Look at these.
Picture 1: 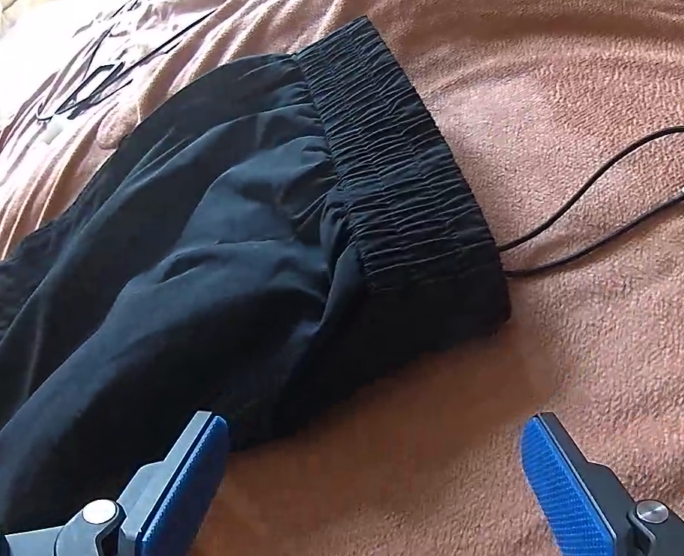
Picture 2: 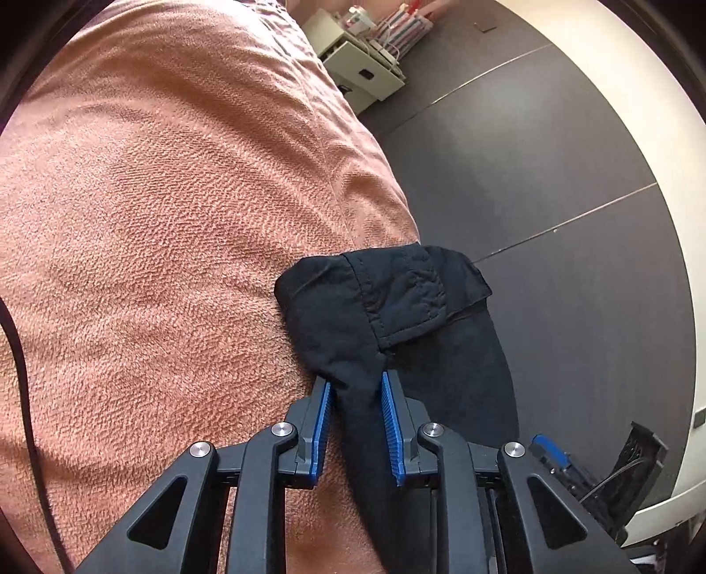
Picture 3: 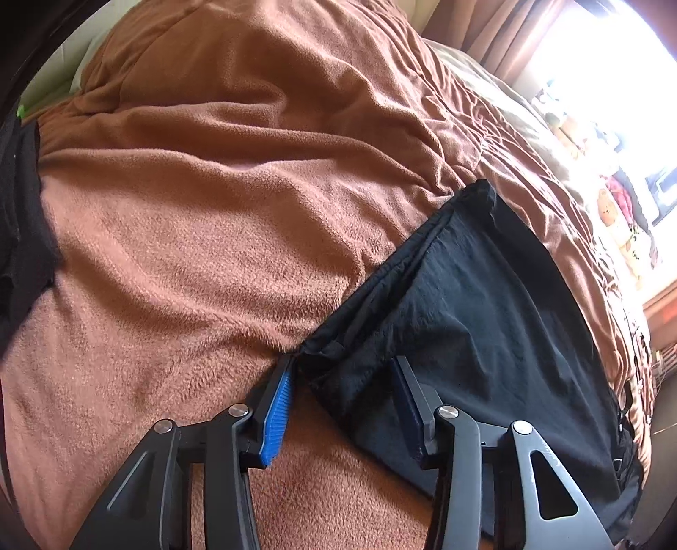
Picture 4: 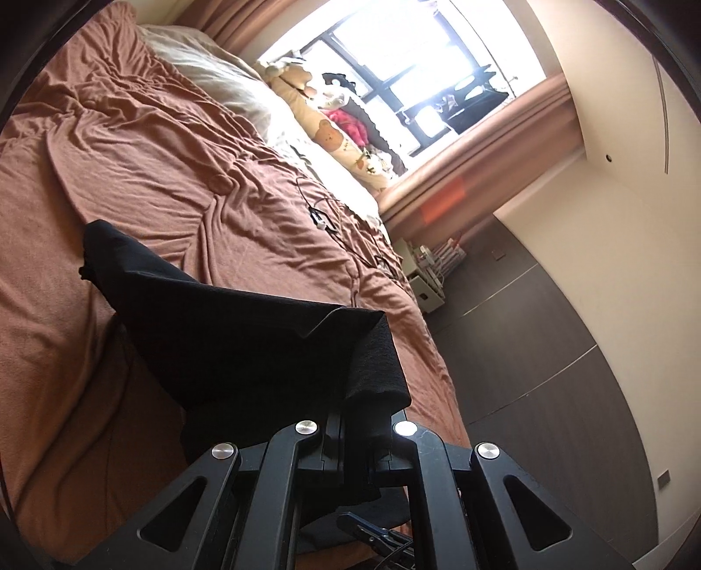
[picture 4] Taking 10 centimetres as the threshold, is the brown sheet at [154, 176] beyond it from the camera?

yes

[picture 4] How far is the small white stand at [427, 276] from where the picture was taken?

170.4 centimetres

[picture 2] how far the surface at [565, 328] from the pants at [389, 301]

92.7 centimetres

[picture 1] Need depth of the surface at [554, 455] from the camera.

8.9 centimetres

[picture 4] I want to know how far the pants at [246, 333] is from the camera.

13.3 centimetres

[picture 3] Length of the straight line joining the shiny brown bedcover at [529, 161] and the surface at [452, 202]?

44.0 centimetres

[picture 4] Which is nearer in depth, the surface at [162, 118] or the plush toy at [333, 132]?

the surface at [162, 118]

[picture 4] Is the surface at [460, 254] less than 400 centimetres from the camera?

yes

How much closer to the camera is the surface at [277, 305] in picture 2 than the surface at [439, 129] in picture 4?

191.3 centimetres

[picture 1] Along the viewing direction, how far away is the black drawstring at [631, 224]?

16.4 centimetres

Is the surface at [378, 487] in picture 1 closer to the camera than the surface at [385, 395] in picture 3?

no

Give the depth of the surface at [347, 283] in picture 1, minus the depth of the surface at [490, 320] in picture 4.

-140.9 centimetres

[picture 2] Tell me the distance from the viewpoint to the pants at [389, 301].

13.3 centimetres

